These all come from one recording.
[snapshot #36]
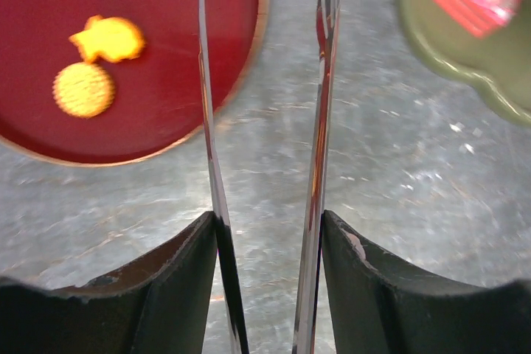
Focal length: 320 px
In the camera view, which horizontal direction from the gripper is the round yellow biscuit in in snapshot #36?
left
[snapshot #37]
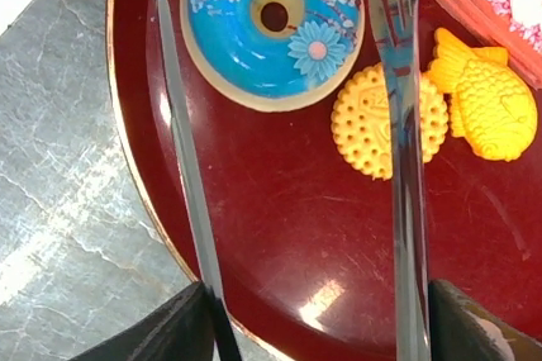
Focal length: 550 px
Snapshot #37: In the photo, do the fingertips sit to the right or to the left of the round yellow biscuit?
left
